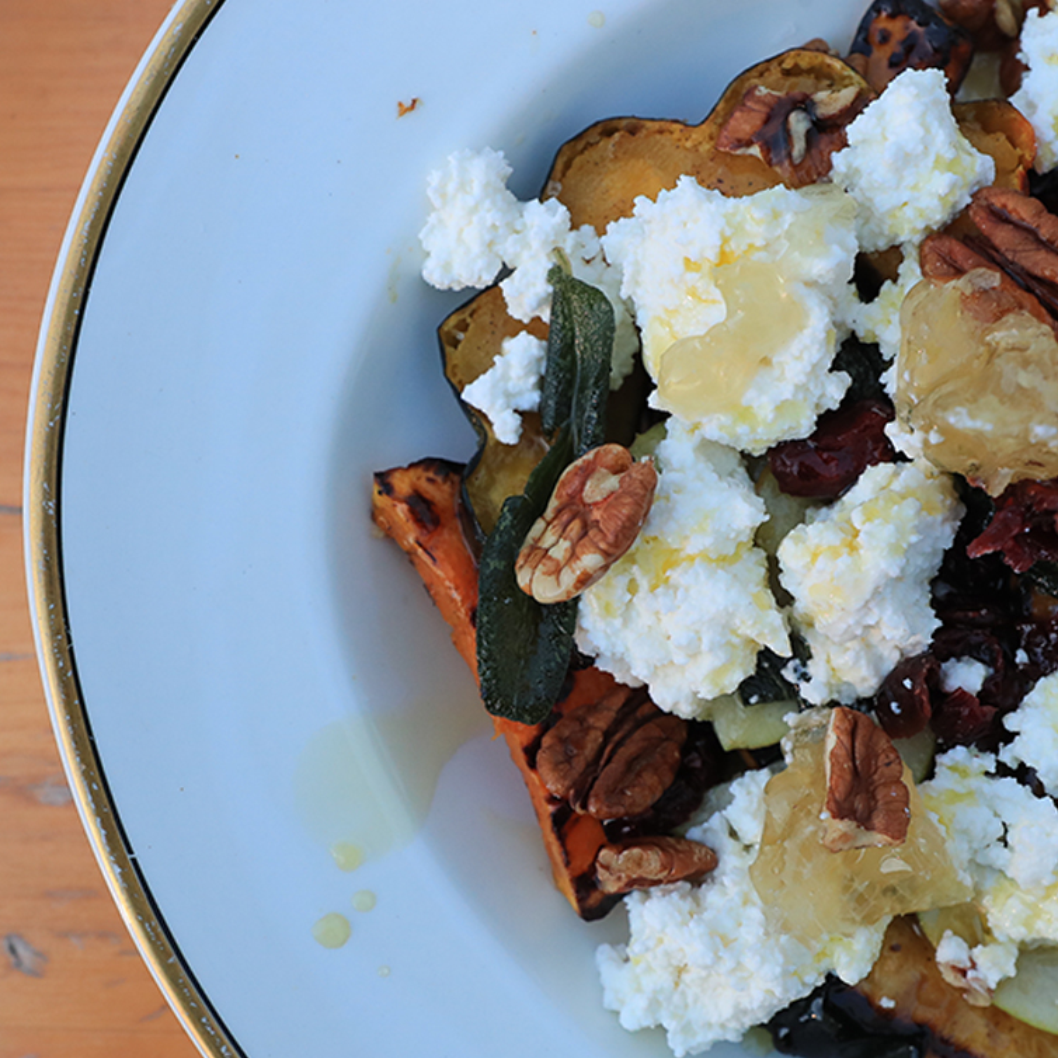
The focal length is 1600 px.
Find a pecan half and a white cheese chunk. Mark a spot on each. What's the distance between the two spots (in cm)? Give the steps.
Pecan half: at (1037, 267), depth ~ 23.0 cm
White cheese chunk: at (686, 584), depth ~ 22.9 cm
Offset in the image plane ~ 6.8 cm
Depth offset = 23.0 - 22.9 = 0.1 cm
Total distance = sqrt(offset in the image plane**2 + depth offset**2) = sqrt(6.8**2 + 0.1**2) = 6.8 cm
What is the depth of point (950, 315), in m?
0.220
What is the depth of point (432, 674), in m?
0.251
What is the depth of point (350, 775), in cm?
23.9
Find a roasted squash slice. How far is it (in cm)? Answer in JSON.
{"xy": [456, 595], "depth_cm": 24.0}
